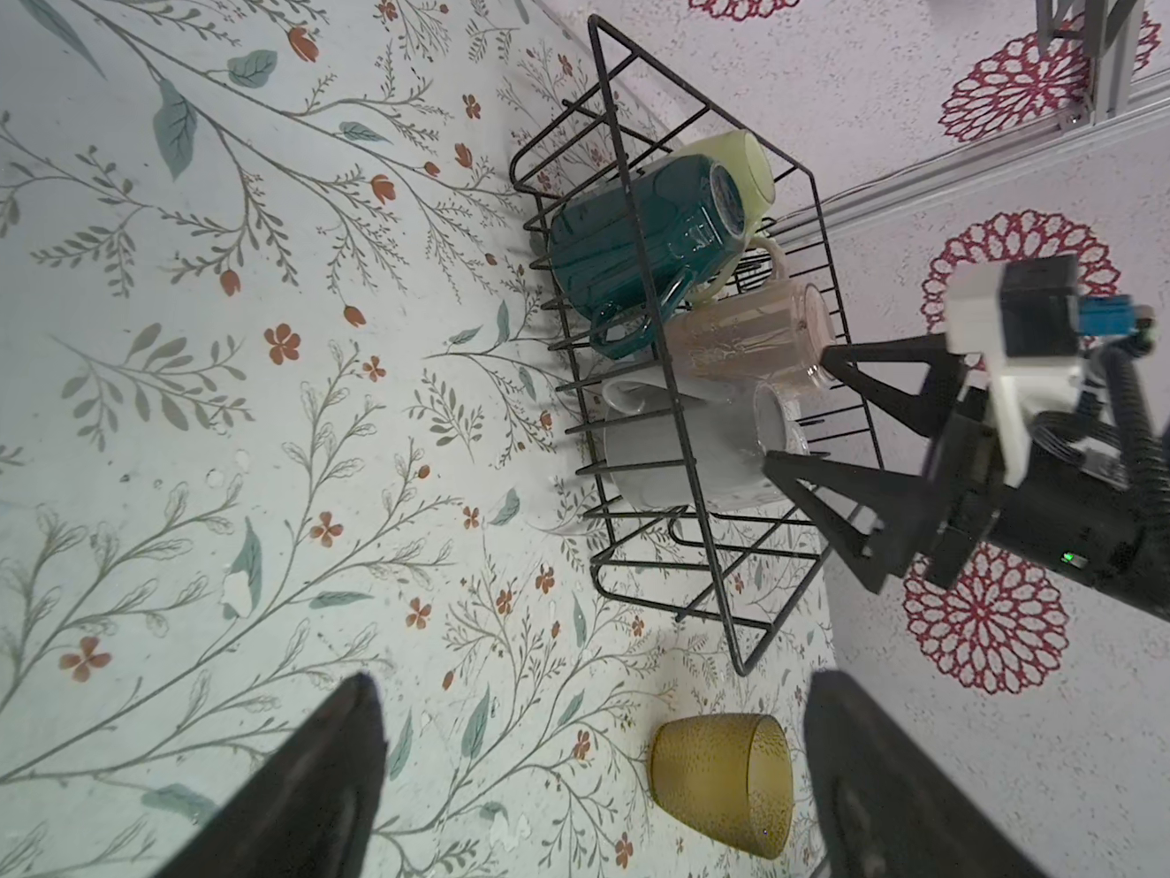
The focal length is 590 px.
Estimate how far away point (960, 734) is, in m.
0.717
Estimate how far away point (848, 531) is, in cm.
30.5
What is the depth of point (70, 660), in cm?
19.0
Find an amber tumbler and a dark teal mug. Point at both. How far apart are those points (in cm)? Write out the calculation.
Amber tumbler: pixel (720, 774), depth ≈ 36.6 cm
Dark teal mug: pixel (685, 196), depth ≈ 34.6 cm
Difference in the image plane ≈ 33.0 cm
Depth difference = 36.6 − 34.6 = 2.0 cm
Straight-line distance = √(difference in the image plane² + depth difference²) = √(33.0² + 2.0²) = 33.1 cm
